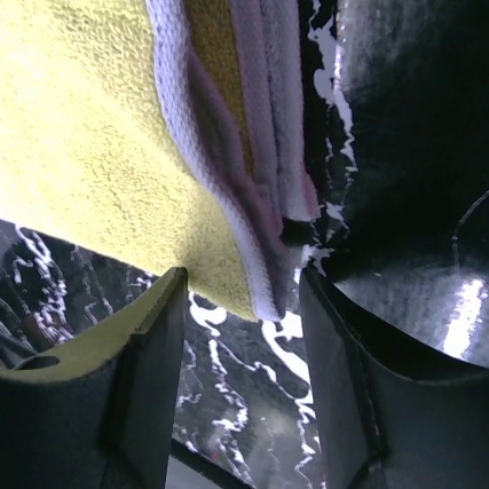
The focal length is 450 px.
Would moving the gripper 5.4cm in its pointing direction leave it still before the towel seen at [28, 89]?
no
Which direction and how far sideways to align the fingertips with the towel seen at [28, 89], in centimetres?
left by 6.8
